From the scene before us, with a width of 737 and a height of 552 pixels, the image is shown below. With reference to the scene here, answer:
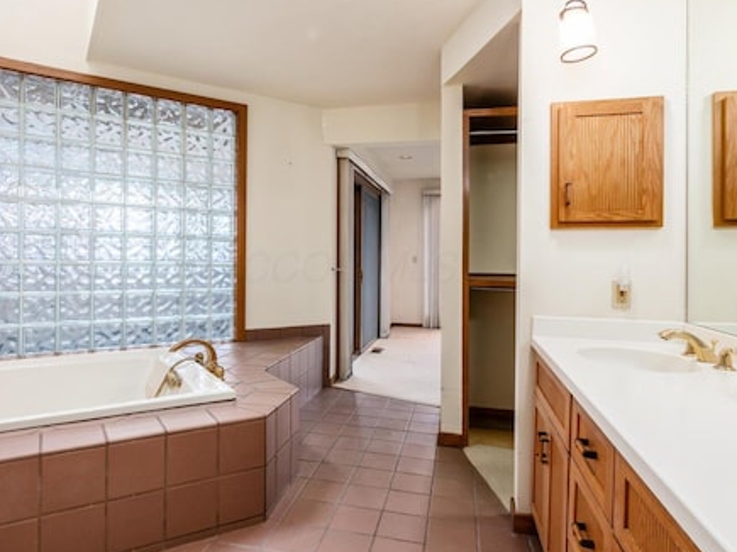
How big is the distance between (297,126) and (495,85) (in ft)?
5.18

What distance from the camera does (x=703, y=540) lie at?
0.55 m

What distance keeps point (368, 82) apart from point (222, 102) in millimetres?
1056

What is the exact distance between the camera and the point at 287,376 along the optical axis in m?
2.90

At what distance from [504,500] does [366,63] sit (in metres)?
2.52

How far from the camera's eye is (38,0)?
2.40 meters

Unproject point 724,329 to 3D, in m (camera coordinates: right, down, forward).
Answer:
(1.12, 0.17, 1.46)

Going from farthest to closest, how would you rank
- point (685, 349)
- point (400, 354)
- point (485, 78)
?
point (400, 354) > point (485, 78) > point (685, 349)

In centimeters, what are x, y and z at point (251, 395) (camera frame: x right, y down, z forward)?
(-56, 56, 206)

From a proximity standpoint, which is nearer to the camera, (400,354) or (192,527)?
(192,527)

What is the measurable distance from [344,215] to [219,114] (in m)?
1.26

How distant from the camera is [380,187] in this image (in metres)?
5.34

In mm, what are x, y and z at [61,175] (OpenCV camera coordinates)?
(-1825, -599, 2520)

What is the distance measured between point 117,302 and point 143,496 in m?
1.52

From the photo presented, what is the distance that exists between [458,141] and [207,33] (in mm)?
1527

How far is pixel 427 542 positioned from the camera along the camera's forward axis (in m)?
1.76

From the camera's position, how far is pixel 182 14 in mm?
2170

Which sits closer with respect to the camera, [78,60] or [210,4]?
[210,4]

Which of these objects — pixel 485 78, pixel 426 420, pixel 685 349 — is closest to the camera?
pixel 685 349

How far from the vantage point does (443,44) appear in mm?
2486

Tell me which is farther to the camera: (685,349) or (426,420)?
(426,420)

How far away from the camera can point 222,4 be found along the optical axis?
209 cm

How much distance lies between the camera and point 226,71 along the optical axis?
2864 millimetres
